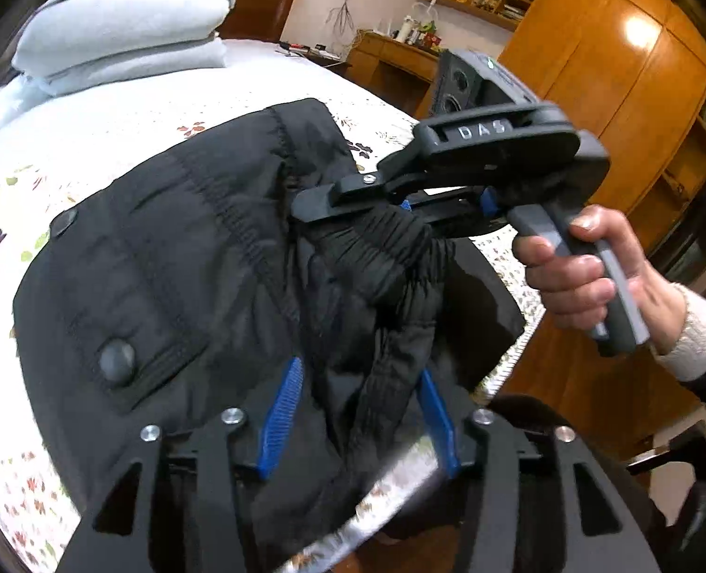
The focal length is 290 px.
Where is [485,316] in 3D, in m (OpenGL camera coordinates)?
(0.135, -0.031, -0.269)

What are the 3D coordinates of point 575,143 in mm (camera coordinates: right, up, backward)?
(96, 62, -84)

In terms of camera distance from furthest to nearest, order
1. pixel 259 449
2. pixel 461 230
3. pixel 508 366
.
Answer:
pixel 508 366
pixel 461 230
pixel 259 449

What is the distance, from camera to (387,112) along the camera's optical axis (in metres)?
0.747

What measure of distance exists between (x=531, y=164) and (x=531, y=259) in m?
0.063

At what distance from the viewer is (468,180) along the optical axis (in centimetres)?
11.5

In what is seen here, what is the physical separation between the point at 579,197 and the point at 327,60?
2.133 metres

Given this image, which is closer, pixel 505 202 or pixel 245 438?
pixel 245 438

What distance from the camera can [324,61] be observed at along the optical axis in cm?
154.3

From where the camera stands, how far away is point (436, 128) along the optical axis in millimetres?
92

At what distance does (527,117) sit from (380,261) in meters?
0.094

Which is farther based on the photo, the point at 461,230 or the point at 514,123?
the point at 461,230

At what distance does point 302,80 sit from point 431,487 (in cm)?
104.4

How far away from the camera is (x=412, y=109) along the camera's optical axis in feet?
6.036

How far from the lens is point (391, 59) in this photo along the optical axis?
5.541ft

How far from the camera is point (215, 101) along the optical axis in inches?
19.11

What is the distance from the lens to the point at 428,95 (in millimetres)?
1648
